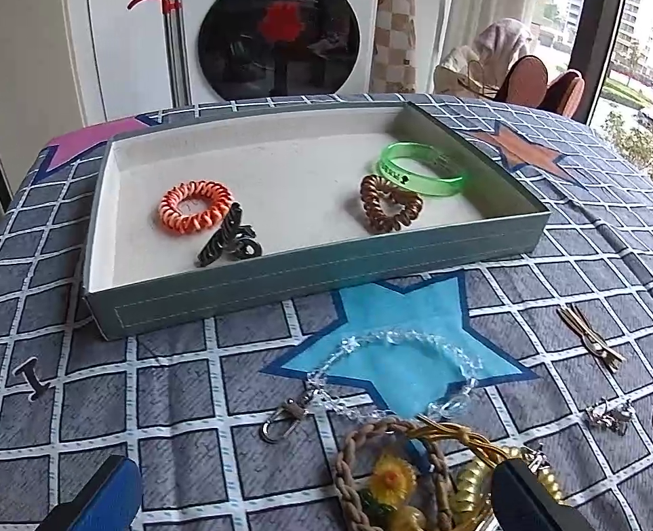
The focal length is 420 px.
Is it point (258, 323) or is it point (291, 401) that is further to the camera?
point (258, 323)

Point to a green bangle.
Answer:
(420, 169)

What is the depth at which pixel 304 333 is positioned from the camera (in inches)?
8.30

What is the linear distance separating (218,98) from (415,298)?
46.65 inches

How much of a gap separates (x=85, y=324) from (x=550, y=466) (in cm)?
25.4

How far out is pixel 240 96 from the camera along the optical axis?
4.038 ft

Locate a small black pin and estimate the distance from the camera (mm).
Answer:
(33,381), 178 mm

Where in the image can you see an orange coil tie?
[196,206]

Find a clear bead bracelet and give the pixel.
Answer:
(398,364)

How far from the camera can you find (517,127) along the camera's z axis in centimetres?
50.1

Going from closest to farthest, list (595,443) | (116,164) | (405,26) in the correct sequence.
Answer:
(595,443) → (116,164) → (405,26)

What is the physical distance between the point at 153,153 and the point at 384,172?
200mm

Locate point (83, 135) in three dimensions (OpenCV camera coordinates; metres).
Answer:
(-0.279, -0.164, 0.416)

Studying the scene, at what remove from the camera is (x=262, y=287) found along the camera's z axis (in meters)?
0.21

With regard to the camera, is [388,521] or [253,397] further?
[253,397]

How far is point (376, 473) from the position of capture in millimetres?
147

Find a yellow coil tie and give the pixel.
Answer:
[479,486]

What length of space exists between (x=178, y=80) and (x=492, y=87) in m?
0.81

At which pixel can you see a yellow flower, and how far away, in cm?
(391, 500), 13.9 cm

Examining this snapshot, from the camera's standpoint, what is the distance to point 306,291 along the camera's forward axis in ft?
0.74

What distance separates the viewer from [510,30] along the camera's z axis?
2.983 feet

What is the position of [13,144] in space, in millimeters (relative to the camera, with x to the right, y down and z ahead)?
(-764, -345, 803)

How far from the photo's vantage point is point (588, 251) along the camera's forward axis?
29.5 centimetres
